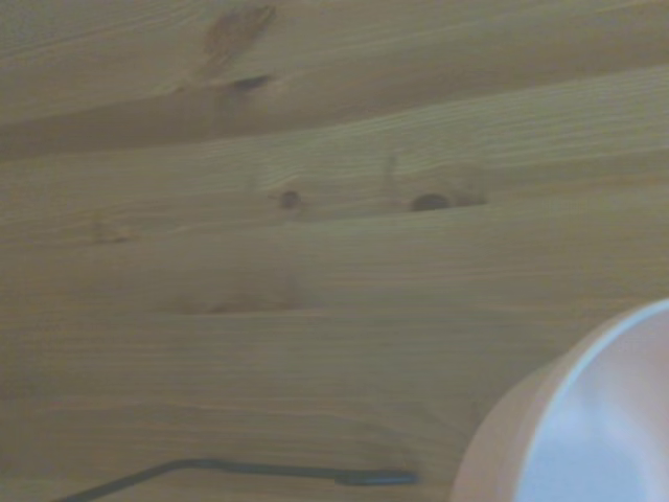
Query: How far off is the point at [641, 188] from whoever took this picture?
Result: 0.293 metres
Query: What is the depth value of the point at [413, 374]?
Result: 0.311 metres
Query: How far is the rack at [240, 471] from where the picture was taken?
Result: 0.332 metres
Query: Check whether the distance from the camera to the point at [595, 281] is below 0.1 metres.
Result: nope
Query: Please tell me the depth of the point at [610, 222] as seen from the camera.
Result: 0.294 metres
Query: Which is the far one, the point at [665, 43] or the point at [184, 61]?
Result: the point at [184, 61]
